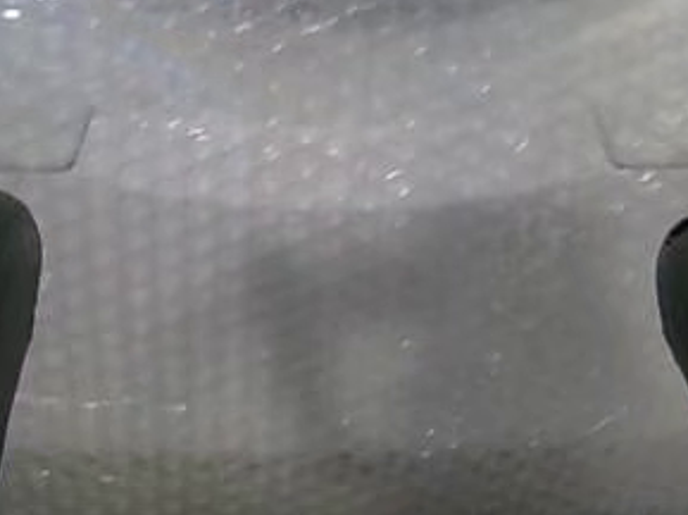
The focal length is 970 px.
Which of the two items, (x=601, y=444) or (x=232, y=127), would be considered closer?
(x=232, y=127)

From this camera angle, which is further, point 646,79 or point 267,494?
point 267,494

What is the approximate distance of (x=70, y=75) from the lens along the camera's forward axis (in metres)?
0.237

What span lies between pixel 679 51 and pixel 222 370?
0.158 metres

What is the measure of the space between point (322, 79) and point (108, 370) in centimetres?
11.3

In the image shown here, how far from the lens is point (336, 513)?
34.2cm

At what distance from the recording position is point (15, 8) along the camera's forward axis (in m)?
0.227

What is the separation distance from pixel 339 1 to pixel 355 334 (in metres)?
0.104

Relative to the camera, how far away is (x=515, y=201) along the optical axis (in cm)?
27.2

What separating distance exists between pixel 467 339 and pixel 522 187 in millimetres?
54

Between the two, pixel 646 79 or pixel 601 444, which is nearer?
pixel 646 79

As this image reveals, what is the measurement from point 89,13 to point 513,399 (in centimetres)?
17.8

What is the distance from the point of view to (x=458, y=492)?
34.3 centimetres

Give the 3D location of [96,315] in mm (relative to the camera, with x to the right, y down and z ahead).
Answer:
(-72, 17, 280)

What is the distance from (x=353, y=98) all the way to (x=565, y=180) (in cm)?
6.5

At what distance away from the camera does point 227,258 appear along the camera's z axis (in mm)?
272

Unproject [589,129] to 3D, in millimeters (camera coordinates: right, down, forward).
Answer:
(66, -34, 264)

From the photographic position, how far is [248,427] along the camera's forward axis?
31.1cm

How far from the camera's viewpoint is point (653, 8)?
25.1cm

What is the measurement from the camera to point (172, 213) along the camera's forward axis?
26.1 centimetres

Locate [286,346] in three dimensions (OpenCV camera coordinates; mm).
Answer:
(-18, 26, 293)
